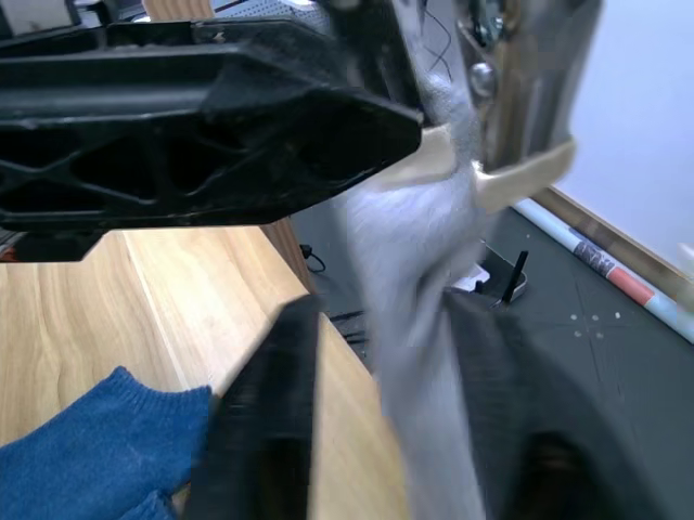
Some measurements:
Prompt: Depth reading at the surface at <180, 282>?
Response: 34.0 cm

Prompt: I'd like the distance from the camera to the surface at <94, 475>.
Response: 23.9 cm

Prompt: what is distance of the surface at <95, 310> to the camera
Response: 33.4 cm

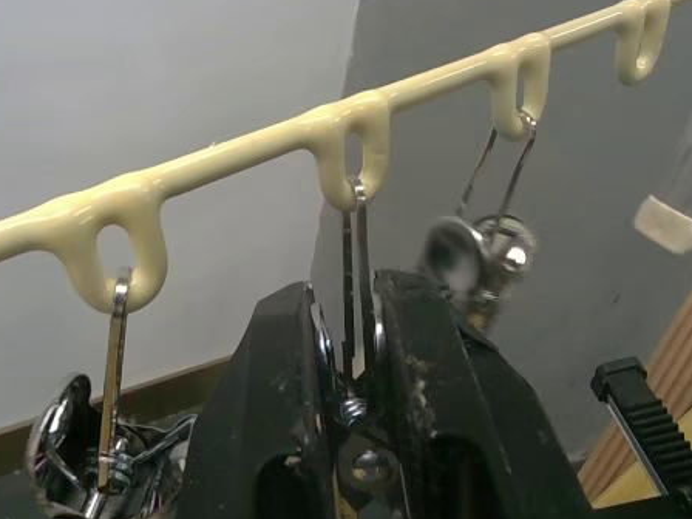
Prompt: Depth reading at the surface at <425, 464>?
Response: 6.5 cm

Prompt: I'd like the distance from the camera to the surface at <152, 289>.
Response: 10.4 cm

Prompt: what is distance of the surface at <532, 74> to the camera
Response: 14.3 cm

